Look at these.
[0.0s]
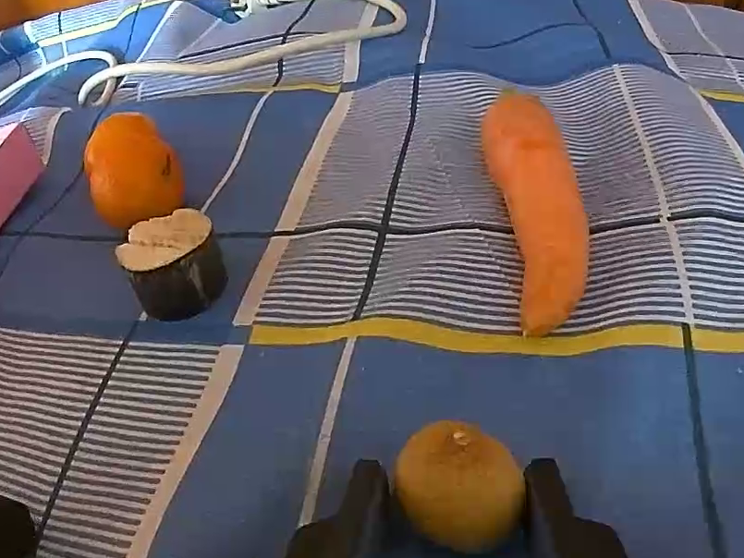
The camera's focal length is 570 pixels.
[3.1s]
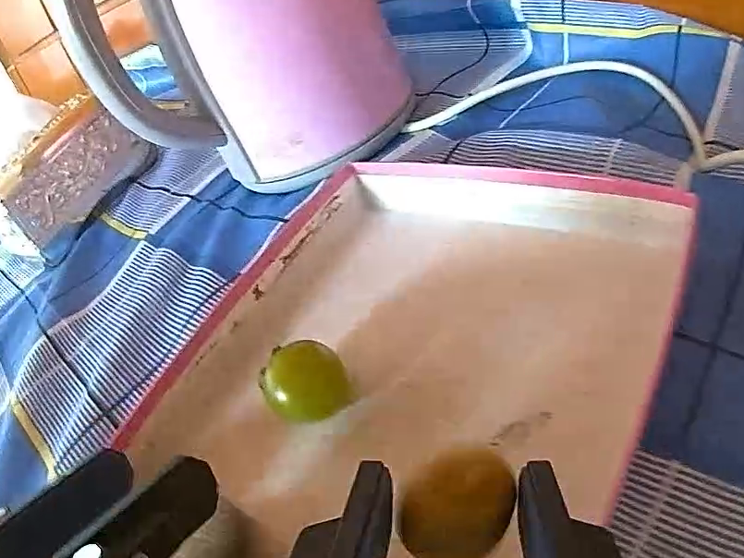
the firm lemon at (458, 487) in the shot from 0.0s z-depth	109 millimetres
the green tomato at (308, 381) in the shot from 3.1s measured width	34 millimetres
